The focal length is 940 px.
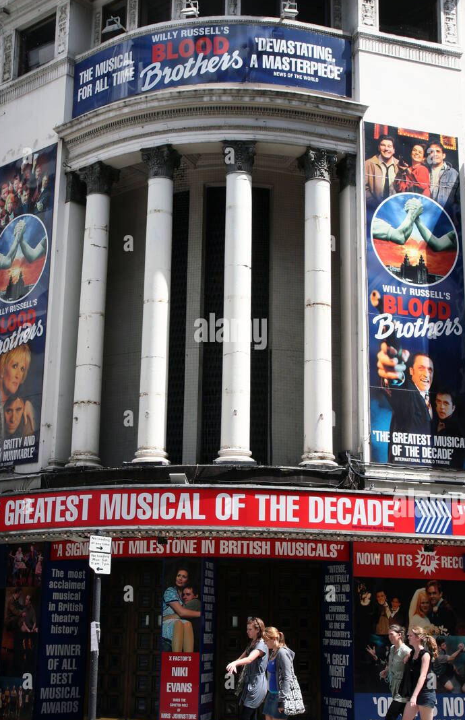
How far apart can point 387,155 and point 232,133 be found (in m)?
3.23

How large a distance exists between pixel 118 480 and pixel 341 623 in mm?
4956

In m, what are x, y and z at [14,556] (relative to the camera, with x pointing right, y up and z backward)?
(-4.52, -4.08, -19.43)

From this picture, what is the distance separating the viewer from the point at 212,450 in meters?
19.9

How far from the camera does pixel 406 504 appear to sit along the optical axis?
54.4 ft

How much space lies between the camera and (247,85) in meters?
18.7

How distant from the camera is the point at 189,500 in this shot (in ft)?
52.5

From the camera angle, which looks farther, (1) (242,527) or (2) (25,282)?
(2) (25,282)

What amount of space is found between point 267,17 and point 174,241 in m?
5.23

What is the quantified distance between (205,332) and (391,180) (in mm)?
5055

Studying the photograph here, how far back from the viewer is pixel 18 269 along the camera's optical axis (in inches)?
835

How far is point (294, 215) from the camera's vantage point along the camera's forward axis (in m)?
21.2

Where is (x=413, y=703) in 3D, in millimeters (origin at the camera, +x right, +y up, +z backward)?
(2525, -4796, -13091)

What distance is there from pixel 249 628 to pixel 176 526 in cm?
291

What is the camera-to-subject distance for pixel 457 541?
16.7m

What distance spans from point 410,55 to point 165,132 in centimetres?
557

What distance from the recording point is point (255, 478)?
17.0 metres

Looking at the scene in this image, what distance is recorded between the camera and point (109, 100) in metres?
20.1

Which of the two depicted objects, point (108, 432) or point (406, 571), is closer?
point (406, 571)

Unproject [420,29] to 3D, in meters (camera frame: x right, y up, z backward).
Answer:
(4.20, 7.36, -20.95)
